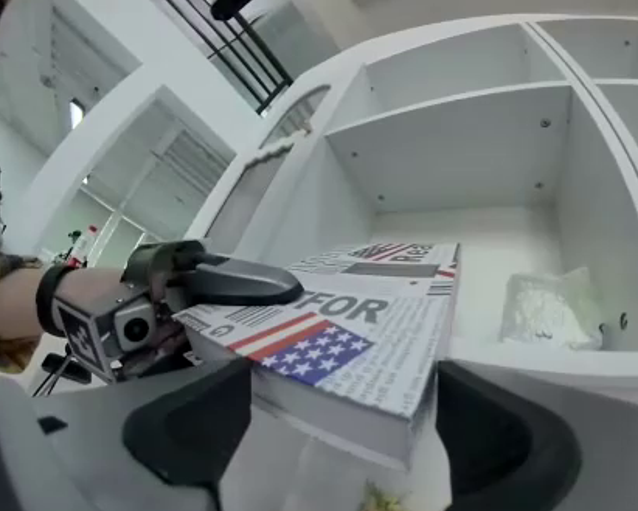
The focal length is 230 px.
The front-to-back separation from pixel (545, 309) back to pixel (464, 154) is 17 centimetres.
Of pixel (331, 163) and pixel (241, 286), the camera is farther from pixel (331, 163).
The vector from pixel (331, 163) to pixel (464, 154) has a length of 23 centimetres.
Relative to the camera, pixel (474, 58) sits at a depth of 36 centimetres.
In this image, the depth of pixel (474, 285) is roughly 36 centimetres.
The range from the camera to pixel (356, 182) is 47 centimetres.
